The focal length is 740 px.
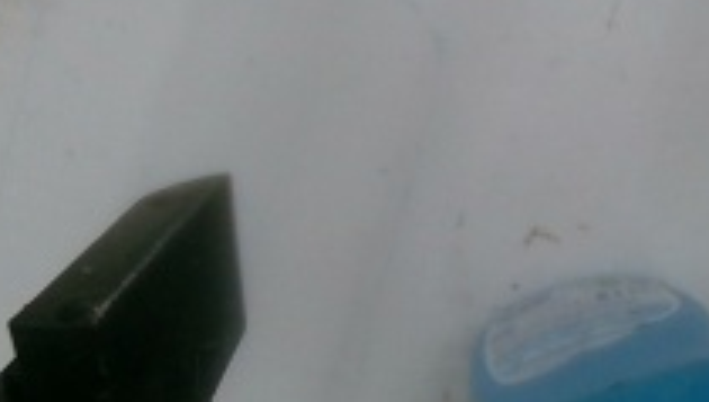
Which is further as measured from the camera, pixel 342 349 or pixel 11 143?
pixel 11 143

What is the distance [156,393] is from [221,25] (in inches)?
10.54

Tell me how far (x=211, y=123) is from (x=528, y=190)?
0.141 meters

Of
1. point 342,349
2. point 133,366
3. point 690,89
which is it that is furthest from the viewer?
point 342,349

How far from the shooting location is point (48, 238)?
346 mm

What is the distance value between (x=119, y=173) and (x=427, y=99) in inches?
5.55

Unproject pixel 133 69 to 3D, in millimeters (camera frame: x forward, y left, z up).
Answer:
(336, 97, 58)

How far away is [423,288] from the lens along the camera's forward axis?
0.314m

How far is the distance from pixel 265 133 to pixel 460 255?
10.0 centimetres

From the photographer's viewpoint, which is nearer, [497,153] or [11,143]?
[497,153]

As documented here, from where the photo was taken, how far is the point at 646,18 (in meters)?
0.294

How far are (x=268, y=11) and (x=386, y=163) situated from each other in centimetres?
8.4

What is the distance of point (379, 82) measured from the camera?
0.315m

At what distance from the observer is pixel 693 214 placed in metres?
0.292

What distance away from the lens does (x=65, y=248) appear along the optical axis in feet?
1.130

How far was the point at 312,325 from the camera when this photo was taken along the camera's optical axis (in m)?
0.324

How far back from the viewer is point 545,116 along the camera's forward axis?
30.2cm

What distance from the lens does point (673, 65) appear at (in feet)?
0.958

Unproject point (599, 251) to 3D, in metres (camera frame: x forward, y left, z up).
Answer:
(0.300, -0.103, -0.021)

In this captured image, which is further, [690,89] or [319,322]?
[319,322]

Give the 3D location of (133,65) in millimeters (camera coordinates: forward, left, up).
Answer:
(336, 97, 60)

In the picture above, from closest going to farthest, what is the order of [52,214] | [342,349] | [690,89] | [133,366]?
[133,366], [690,89], [342,349], [52,214]

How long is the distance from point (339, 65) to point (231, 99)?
0.050 m
